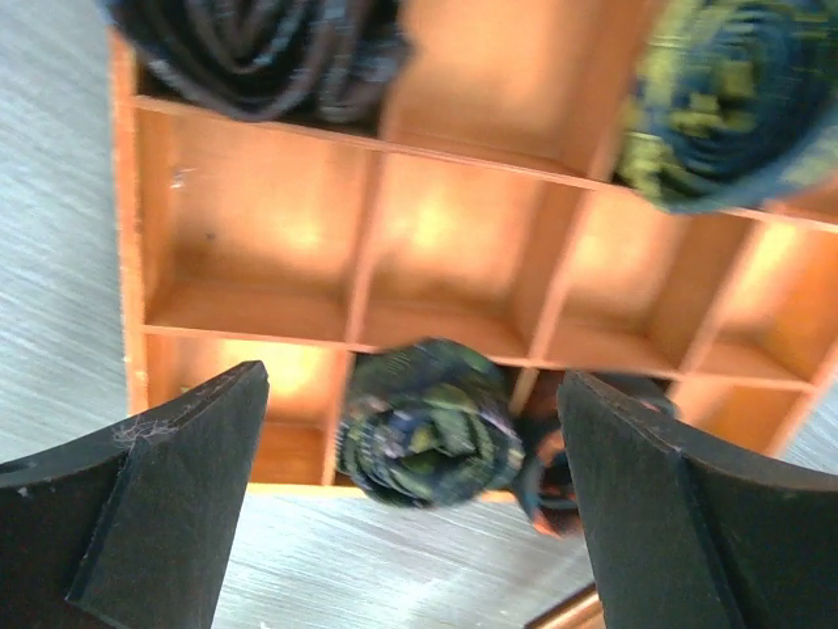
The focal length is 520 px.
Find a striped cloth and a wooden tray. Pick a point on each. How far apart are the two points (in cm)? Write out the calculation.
Striped cloth: at (426, 435), depth ≈ 22.6 cm
Wooden tray: at (301, 248), depth ≈ 24.4 cm
Offset in the image plane ≈ 10.3 cm
Depth offset = 24.4 − 22.6 = 1.8 cm
Distance = √(offset in the image plane² + depth offset²) = √(10.3² + 1.8²) = 10.5 cm
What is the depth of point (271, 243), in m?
0.241
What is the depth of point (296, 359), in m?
0.273
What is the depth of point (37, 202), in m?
0.217
